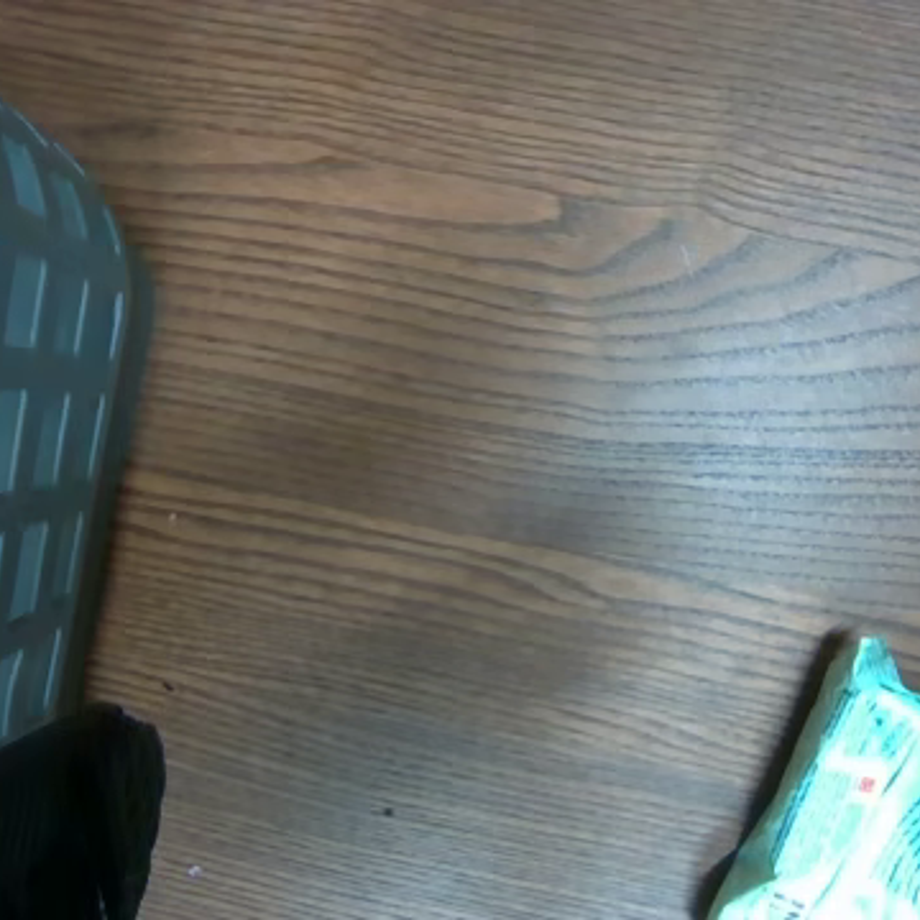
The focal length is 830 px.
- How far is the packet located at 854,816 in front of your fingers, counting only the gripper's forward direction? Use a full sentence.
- Looking down the gripper's axis, the fingertips are behind the packet located at 854,816 by 119 millimeters.
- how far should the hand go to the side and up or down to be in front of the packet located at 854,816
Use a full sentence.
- To line the gripper up with the packet located at 854,816, it should move 104 millimeters to the right and 149 millimeters down.
